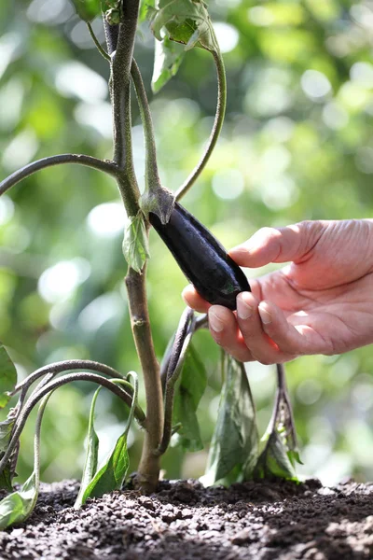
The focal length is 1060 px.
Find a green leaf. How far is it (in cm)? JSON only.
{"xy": [233, 428], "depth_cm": 87.2}
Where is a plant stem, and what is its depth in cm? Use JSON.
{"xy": [148, 379], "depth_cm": 79.6}
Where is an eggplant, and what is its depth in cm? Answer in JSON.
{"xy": [201, 258], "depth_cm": 77.0}
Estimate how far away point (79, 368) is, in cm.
77.2
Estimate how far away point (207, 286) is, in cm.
78.3
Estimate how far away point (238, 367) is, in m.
0.883
